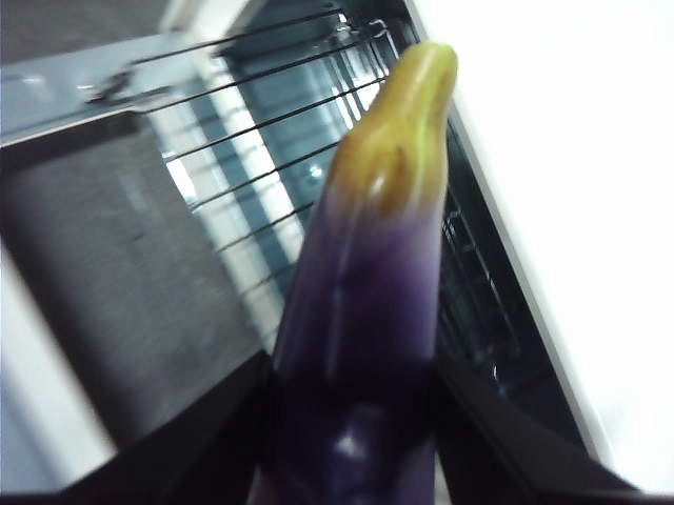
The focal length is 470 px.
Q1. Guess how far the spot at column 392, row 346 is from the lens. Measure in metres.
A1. 0.091 m

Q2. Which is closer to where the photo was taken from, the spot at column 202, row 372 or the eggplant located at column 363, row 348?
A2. the eggplant located at column 363, row 348

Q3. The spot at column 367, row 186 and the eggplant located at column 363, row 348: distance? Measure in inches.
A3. 1.2 in

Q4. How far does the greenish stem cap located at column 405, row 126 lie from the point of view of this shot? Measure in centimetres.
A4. 9.7 cm

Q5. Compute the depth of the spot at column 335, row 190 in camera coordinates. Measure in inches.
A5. 3.7 in

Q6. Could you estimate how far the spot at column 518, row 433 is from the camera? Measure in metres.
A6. 0.080 m

